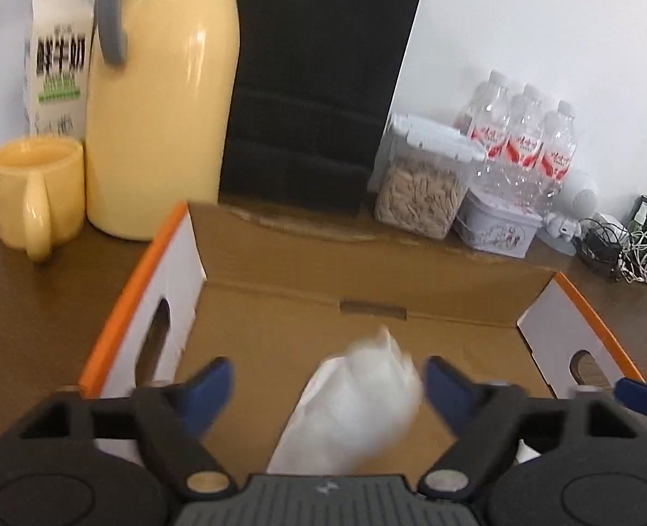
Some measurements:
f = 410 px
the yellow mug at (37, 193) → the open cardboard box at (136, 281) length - 15.0 cm
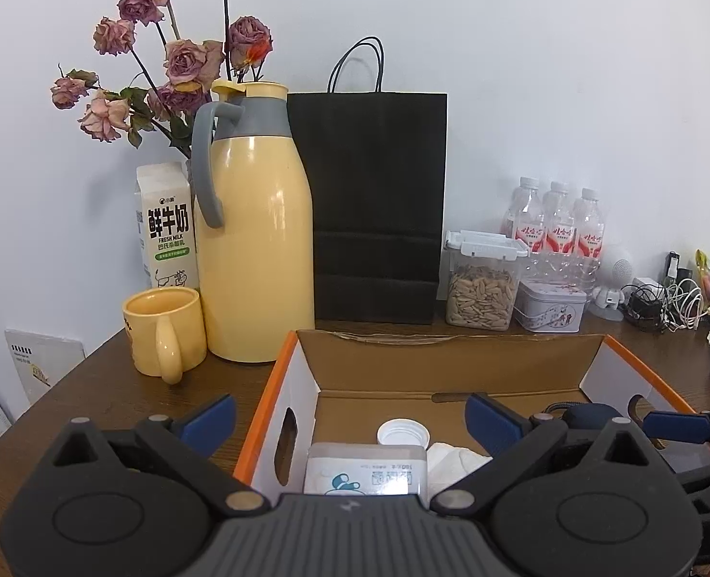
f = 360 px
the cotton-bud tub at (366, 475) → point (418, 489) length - 2.7 cm
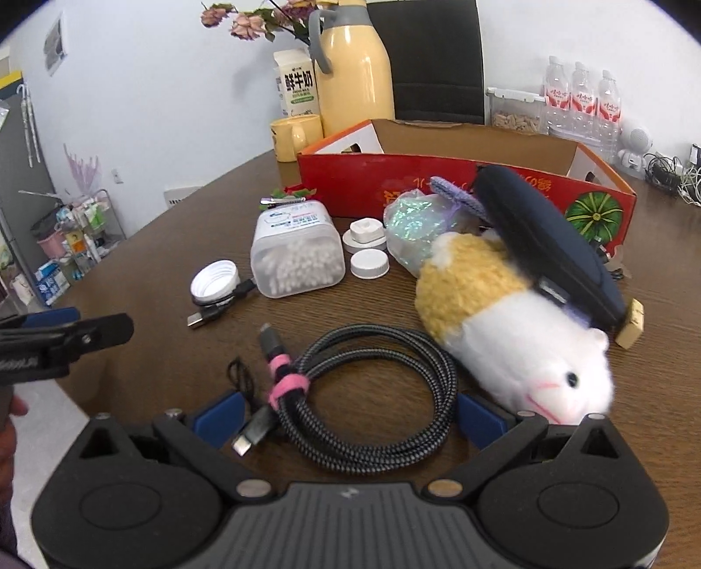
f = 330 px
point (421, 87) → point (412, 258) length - 52.9 cm
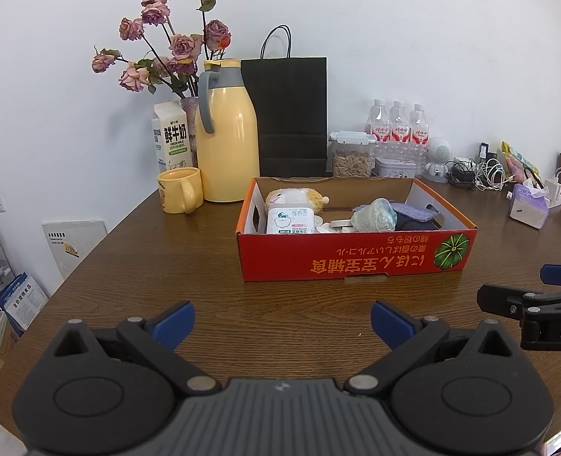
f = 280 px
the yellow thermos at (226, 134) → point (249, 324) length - 39.1 cm
